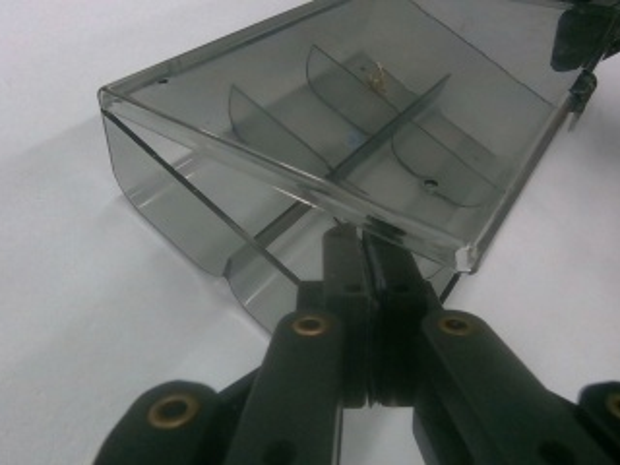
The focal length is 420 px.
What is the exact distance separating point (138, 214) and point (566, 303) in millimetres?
208

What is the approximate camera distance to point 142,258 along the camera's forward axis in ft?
0.522

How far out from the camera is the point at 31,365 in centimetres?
13.1

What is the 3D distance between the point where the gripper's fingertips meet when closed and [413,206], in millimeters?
93

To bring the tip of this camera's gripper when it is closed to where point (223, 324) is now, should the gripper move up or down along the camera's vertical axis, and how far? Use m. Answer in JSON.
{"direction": "down", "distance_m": 0.026}

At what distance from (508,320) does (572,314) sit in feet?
0.136

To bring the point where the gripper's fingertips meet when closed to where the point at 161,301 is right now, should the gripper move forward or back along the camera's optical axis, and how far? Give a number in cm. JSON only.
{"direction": "forward", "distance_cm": 4.0}

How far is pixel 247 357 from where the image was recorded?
151mm

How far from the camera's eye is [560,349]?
194 mm

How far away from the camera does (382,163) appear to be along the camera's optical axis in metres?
0.201

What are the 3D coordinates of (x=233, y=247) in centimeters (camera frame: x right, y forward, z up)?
(-2.4, 13.2, -0.5)

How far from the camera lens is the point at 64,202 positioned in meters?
0.162

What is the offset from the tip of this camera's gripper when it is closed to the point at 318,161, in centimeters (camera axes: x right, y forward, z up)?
(-0.8, 6.8, 3.8)

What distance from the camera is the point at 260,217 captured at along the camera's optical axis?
0.183 metres

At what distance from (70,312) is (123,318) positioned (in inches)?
0.65

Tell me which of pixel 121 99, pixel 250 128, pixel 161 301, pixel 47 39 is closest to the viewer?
pixel 121 99

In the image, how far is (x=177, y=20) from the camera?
23.8 centimetres

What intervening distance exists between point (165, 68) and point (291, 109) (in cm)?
6.3

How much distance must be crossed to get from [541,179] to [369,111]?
0.125 metres

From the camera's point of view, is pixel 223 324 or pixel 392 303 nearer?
pixel 392 303

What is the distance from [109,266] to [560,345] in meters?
0.200

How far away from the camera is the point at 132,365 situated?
0.139 m

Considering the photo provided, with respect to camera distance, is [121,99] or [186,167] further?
[186,167]

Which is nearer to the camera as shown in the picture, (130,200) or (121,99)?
(121,99)

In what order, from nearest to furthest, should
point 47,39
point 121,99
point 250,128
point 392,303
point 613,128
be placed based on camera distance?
point 392,303 → point 121,99 → point 250,128 → point 47,39 → point 613,128

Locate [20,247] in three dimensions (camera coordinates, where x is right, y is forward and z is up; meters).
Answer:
(-0.102, 0.149, -0.005)

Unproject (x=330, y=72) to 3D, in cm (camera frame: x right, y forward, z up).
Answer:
(1.1, 22.2, 8.5)
